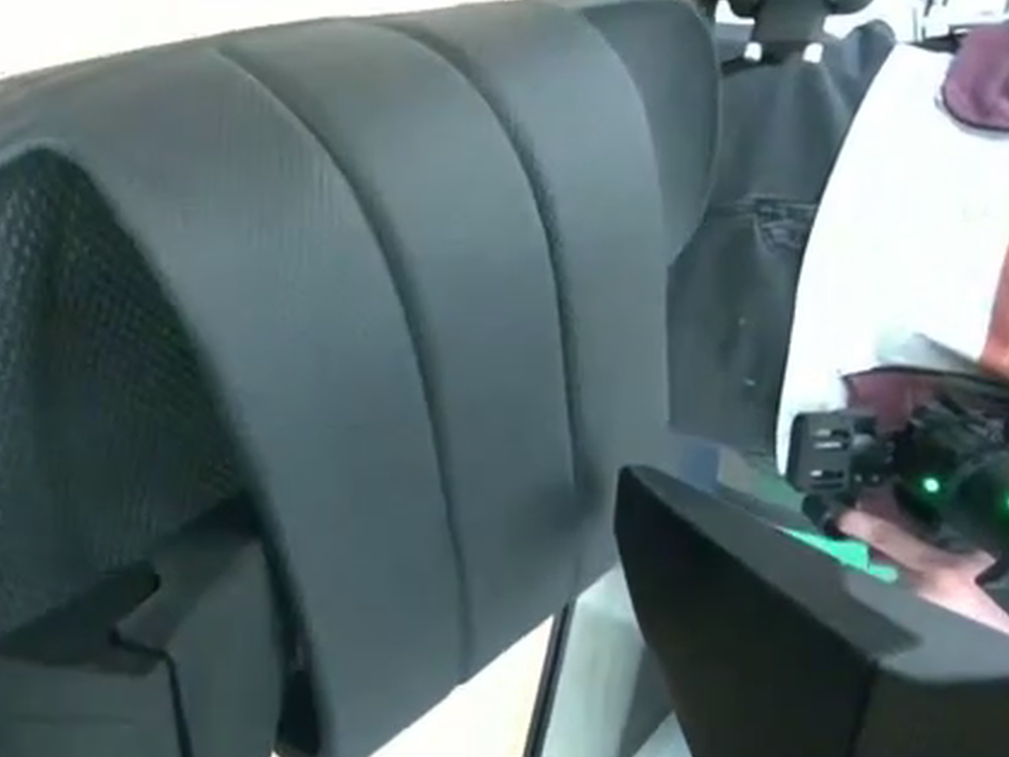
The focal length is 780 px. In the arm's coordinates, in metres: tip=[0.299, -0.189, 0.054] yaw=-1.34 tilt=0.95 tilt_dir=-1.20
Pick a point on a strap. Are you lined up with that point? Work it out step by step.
Strap: pixel (414, 282)
Going straight down, the gripper lands at: (467, 495)
Offset right in the image ≈ -0.015 m
Offset up in the image ≈ 0.032 m
Image right, in the arm's axes = (cos(yaw), sin(yaw)) = (cos(-1.34), sin(-1.34)) = (0.229, -0.973)
Image up, in the arm's axes = (-sin(yaw), cos(yaw)) = (0.973, 0.229)
Move = offset right * image right + offset up * image up = -0.015 * (0.229, -0.973) + 0.032 * (0.973, 0.229) = (0.028, 0.022) m
New position = tip + move = (0.299, -0.189) + (0.028, 0.022) = (0.327, -0.167) m
Length of the move = sqrt(0.028^2 + 0.022^2) = 0.036 m
Lined up (within 0.02 m)? 0.036 >= 0.02, so no
